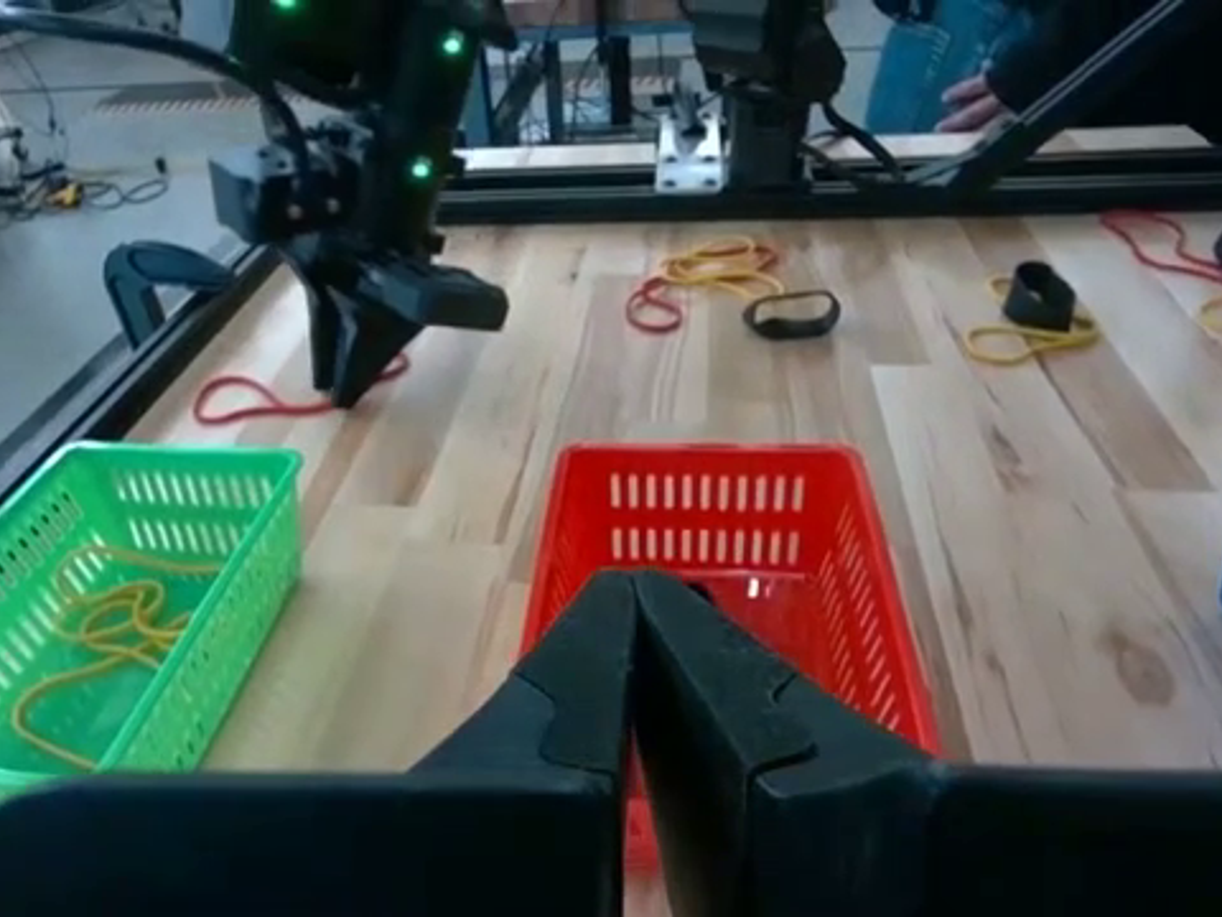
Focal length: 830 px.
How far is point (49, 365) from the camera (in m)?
2.37
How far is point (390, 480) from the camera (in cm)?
40.8
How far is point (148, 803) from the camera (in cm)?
3.5
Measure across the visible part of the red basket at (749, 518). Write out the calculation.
Real span ≈ 11.8 cm
Edge pixels: (544, 517), (898, 602)
Span in the image = √((898 - 544)² + (602 - 517)²) = 364 px
